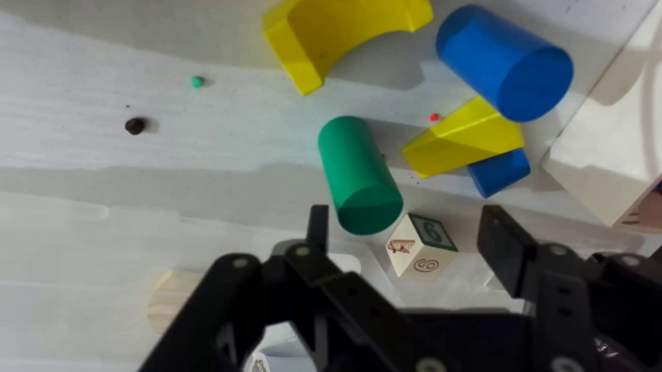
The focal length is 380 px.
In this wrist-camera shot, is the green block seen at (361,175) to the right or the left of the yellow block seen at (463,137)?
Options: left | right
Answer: left
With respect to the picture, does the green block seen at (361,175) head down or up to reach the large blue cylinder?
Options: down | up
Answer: up
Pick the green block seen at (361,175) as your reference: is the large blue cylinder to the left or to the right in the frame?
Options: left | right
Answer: right
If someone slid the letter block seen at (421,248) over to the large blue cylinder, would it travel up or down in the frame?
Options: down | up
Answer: up
